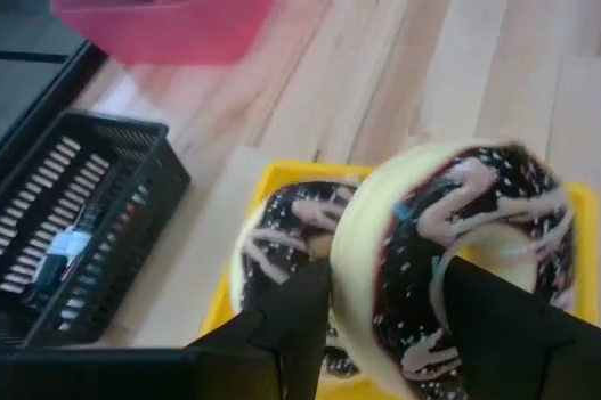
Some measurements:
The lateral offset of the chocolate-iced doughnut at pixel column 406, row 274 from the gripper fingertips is 2 mm right.
